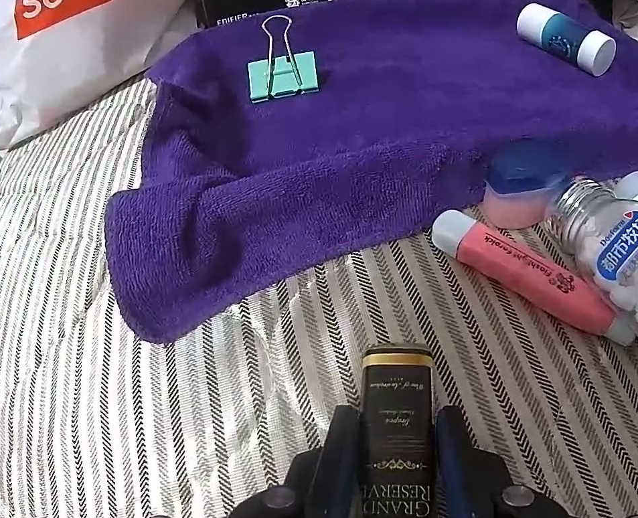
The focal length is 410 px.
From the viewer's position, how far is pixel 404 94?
0.227 meters

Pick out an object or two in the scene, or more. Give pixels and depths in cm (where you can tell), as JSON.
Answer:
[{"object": "black box", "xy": [397, 453], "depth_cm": 10.3}, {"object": "striped bed", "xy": [102, 419], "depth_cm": 13.5}, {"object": "purple towel", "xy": [404, 132]}]

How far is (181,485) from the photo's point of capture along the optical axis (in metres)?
0.117

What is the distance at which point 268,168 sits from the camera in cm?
19.8

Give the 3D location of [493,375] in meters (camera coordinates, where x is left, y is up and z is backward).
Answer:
(-0.057, -0.038, -0.123)

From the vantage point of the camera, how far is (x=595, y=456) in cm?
9.8

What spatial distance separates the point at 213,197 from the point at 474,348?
0.104m

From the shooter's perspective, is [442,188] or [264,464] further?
[442,188]

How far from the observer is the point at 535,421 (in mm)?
110

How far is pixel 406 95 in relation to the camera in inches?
8.89

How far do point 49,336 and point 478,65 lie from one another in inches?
11.90

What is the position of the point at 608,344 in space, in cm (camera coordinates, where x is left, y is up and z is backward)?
(-10.5, -2.9, -12.1)

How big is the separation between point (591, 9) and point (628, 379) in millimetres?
342

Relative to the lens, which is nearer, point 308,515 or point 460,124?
point 308,515

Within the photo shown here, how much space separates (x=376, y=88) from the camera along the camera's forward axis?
235mm

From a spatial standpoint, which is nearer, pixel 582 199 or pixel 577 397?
pixel 577 397

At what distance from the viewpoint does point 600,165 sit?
163mm

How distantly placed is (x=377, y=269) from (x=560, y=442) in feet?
0.302
